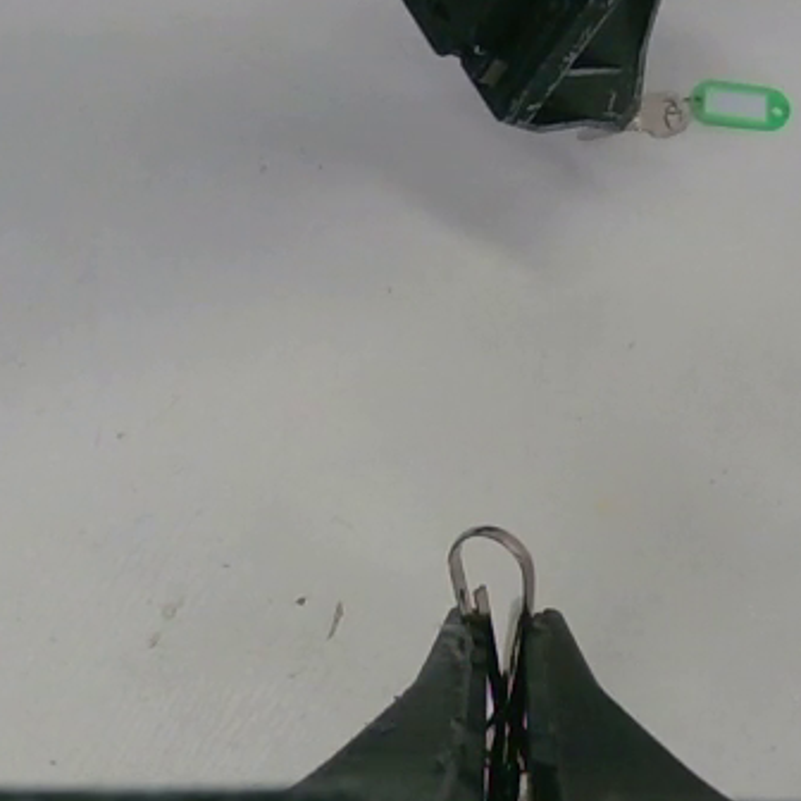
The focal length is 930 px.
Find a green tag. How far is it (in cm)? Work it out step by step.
Pixel: (721, 101)
Edges: (691, 99), (790, 113)
Size in pixels = √((790 − 691)² + (113 − 99)²) = 100 px
Physical size ≈ 4.8 cm
Distance from the camera = focal length × physical size / size in pixels = 930 × 4.8 / 100 = 44.6 cm
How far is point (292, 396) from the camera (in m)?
0.404
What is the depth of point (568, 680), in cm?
11.0
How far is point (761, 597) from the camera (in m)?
0.377
